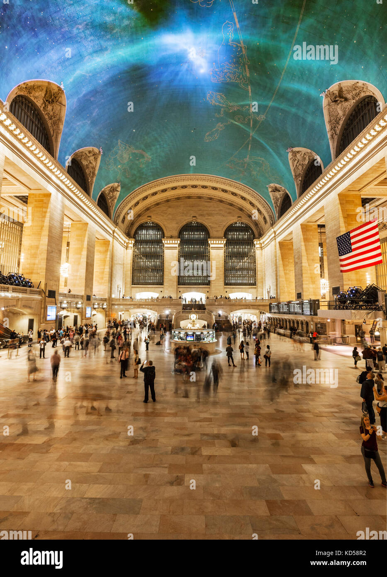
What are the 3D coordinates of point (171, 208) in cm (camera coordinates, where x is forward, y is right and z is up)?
(4128, -322, 1197)

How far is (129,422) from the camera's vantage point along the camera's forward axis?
5.51 meters

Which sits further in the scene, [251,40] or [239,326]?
[239,326]

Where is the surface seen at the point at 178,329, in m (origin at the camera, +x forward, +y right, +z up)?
(16.16, -0.87, -2.41)

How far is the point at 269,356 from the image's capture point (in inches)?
428

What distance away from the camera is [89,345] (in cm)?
1642

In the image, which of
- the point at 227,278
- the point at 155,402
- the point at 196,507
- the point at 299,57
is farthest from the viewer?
the point at 227,278

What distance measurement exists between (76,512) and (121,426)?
7.62ft

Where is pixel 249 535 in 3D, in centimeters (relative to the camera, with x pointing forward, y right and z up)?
(274, 55, -245)

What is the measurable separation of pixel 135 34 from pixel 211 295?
29663 mm

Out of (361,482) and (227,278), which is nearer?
(361,482)

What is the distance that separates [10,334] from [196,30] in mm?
20074

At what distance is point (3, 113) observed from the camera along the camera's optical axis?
512 inches

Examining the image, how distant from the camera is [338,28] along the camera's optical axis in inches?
535

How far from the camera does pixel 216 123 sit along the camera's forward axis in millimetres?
24953

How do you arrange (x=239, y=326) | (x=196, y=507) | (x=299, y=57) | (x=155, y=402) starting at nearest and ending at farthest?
(x=196, y=507) < (x=155, y=402) < (x=299, y=57) < (x=239, y=326)

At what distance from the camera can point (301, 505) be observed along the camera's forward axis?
3.19m

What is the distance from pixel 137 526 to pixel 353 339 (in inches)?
696

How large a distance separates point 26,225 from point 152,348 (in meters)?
12.2

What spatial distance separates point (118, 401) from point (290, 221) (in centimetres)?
2538

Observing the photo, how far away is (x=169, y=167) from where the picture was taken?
32969 millimetres

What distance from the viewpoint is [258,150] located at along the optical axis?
88.5 ft

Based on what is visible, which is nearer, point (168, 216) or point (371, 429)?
point (371, 429)
